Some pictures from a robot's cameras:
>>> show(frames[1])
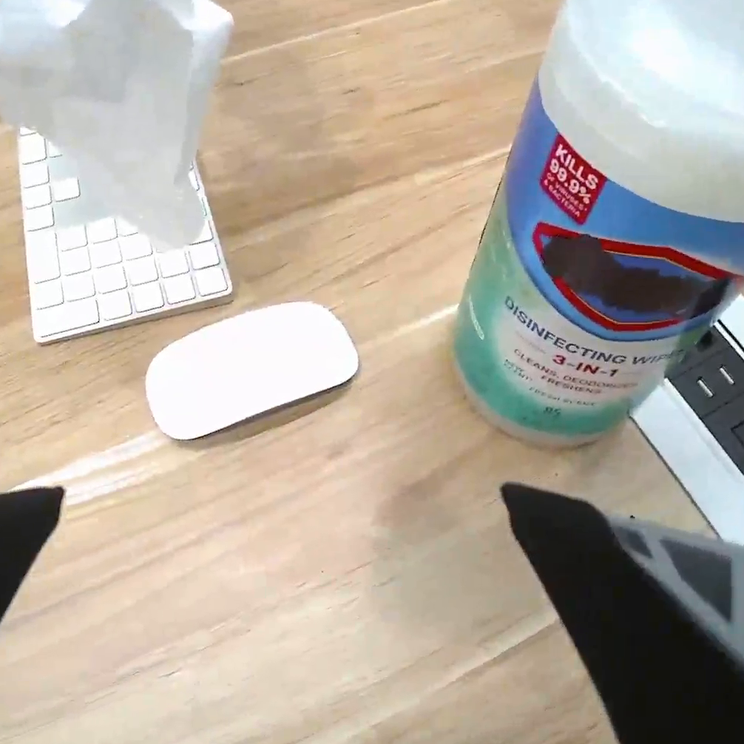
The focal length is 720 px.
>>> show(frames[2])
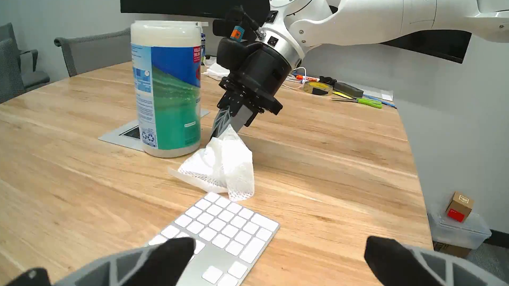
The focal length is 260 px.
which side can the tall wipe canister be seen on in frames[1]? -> right
